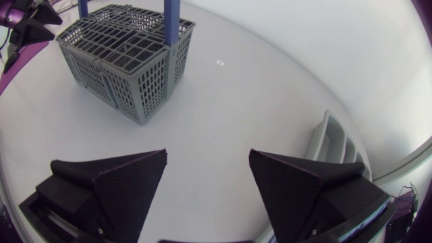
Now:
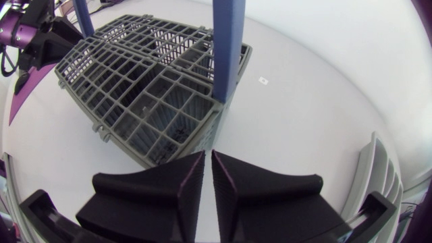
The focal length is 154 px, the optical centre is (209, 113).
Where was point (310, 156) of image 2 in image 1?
[259, 123]
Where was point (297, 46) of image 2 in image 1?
[259, 40]
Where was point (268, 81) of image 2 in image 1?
[225, 63]
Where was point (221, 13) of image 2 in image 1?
[171, 0]
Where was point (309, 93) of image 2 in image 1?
[263, 75]
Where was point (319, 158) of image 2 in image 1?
[269, 125]
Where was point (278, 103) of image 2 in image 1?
[231, 80]
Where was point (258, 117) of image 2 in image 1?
[212, 87]
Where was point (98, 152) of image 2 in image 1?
[80, 111]
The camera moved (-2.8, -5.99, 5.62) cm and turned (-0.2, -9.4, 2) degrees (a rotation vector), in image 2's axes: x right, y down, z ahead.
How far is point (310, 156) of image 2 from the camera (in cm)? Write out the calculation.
In image 1: (259, 123)
Lens distortion: too large to triangulate
Depth ≈ 21.3 cm
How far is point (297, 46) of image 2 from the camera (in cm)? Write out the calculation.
In image 1: (259, 40)
Lens distortion: too large to triangulate
Depth ≈ 39.0 cm
